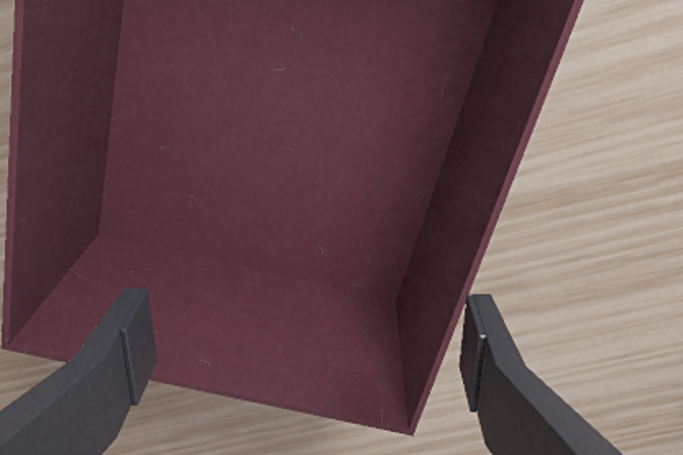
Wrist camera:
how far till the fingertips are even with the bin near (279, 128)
Approximately 120 mm.
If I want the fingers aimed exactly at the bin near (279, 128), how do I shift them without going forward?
19 mm to the left, then 18 mm up.
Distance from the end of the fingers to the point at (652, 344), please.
Approximately 225 mm.
